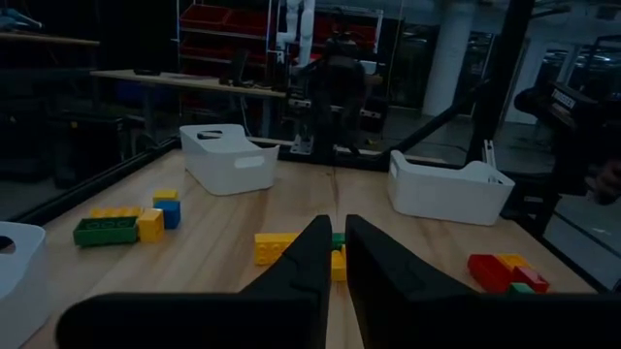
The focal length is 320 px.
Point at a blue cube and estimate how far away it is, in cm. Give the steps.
Pixel: (169, 206)
Endpoints: (166, 201), (166, 229)
Size in the image = 229 - 201 = 28 px
Physical size ≈ 3.8 cm
Distance = focal length × physical size / size in the image = 320 × 3.8 / 28 = 43.4 cm
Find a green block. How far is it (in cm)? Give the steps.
Pixel: (98, 232)
Endpoints: (105, 219), (106, 245)
Size in the image = √((106 - 105)² + (245 - 219)²) = 26 px
Physical size ≈ 3.2 cm
Distance = focal length × physical size / size in the image = 320 × 3.2 / 26 = 39.4 cm
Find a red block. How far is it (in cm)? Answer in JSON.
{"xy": [490, 272], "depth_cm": 37.3}
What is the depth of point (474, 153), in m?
0.733
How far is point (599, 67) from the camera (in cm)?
421.2
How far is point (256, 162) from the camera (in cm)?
55.1
